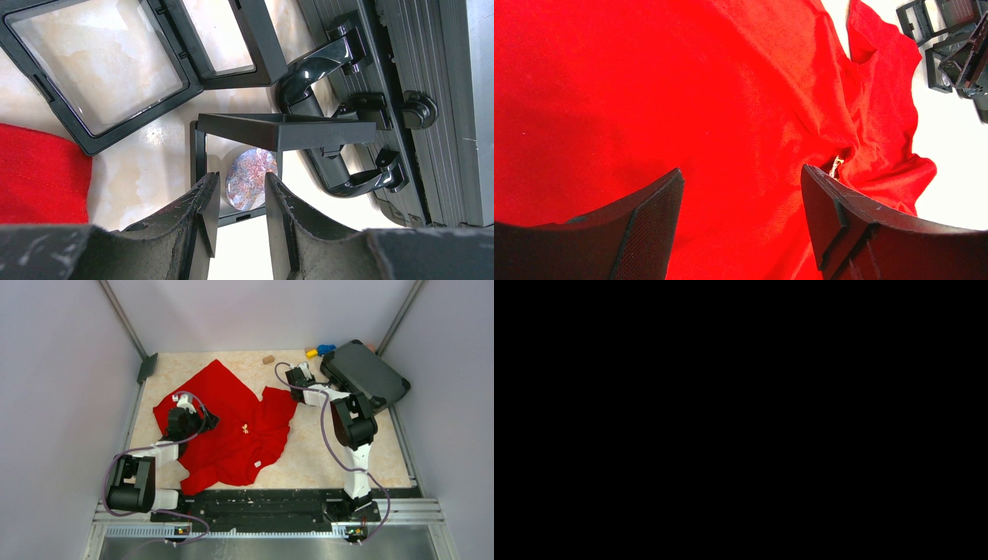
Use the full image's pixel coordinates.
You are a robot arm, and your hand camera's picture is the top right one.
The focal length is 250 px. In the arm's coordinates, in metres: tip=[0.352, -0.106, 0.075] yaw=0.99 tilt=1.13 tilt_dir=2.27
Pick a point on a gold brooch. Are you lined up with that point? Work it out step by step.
Gold brooch: at (836, 165)
Spot straight below the gripper: (708, 175)
Error right in the image ≈ 0.130 m
Error up in the image ≈ 0.013 m
Image right, in the arm's axes = (cos(yaw), sin(yaw)) = (cos(0.99), sin(0.99)) = (0.549, 0.836)
Image up, in the arm's axes = (-sin(yaw), cos(yaw)) = (-0.836, 0.549)
Move = error right × image right + error up × image up = 0.130 × (0.549, 0.836) + 0.013 × (-0.836, 0.549) = (0.061, 0.116) m
Target = tip + move = (0.352, -0.106) + (0.061, 0.116) = (0.413, 0.010) m
Length of the move = √(0.061² + 0.116²) = 0.131 m
Lined up (within 0.02 m)? 0.131 ≥ 0.02, so no
